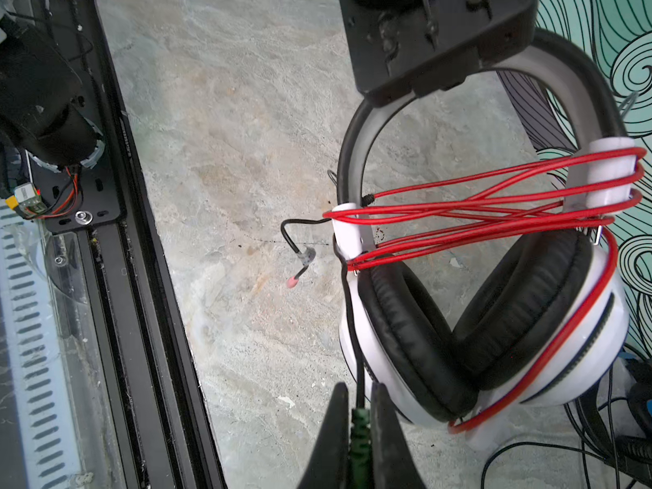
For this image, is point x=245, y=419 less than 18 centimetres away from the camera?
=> no
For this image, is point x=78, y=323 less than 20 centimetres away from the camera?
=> no
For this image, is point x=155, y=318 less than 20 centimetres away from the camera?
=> no
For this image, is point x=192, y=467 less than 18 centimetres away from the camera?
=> no
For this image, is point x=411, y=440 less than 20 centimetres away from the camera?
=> no
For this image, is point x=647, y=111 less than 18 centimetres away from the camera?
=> no
